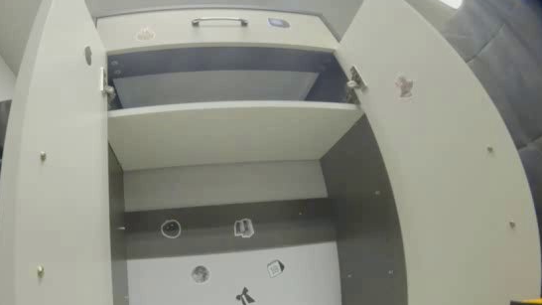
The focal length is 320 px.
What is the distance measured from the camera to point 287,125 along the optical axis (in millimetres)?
666

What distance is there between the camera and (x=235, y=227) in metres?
0.674

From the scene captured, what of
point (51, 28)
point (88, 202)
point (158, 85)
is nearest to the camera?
point (51, 28)

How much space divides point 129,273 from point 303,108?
51.6 centimetres

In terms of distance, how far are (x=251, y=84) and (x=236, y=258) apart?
0.469 meters

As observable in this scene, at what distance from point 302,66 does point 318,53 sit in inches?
2.40

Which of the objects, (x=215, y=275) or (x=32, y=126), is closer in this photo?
(x=32, y=126)

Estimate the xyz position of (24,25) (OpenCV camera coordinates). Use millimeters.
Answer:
(-1595, -1234, 1686)

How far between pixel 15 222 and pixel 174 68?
587 millimetres

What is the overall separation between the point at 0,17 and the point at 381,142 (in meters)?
2.476

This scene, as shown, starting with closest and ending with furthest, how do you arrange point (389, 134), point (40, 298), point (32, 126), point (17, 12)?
point (40, 298) → point (32, 126) → point (389, 134) → point (17, 12)

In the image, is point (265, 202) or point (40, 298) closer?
point (40, 298)

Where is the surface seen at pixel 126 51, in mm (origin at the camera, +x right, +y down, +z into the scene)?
(-266, -251, 582)

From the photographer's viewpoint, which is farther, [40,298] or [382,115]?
[382,115]

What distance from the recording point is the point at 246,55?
68.4cm

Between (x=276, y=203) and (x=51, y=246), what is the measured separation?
569mm

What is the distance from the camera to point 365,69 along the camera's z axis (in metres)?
0.587

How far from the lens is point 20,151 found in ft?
0.552

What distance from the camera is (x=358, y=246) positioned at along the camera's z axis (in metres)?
0.638

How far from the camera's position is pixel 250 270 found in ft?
2.091

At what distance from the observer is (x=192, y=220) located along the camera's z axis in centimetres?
65.0

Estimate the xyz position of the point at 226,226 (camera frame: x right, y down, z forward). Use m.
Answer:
(-0.094, 0.180, 0.668)

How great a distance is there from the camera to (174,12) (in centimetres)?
65.9
